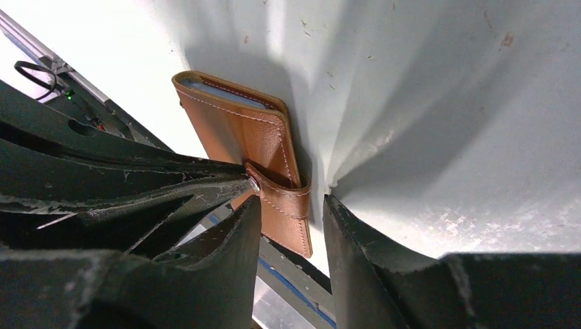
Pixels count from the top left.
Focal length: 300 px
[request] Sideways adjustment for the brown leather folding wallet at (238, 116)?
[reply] From here, 0.9in to the left.
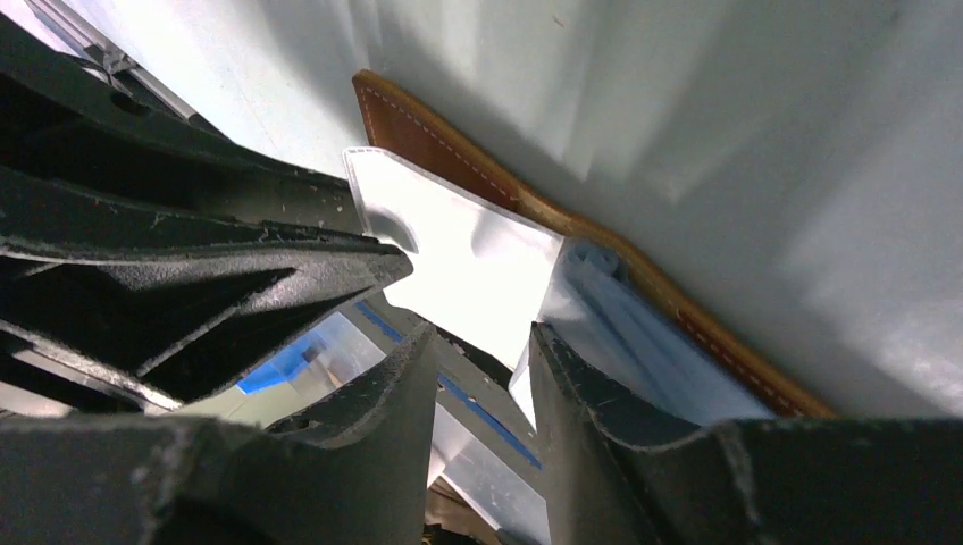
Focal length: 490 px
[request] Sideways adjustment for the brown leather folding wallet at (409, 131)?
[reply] From here, 0.8in to the left.
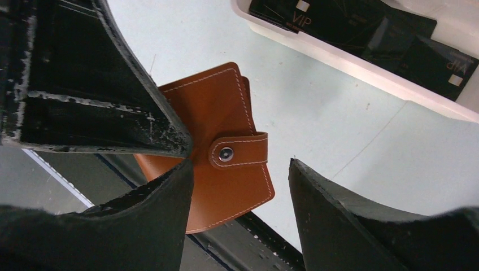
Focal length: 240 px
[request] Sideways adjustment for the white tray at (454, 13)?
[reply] From here, 7.9in to the right.
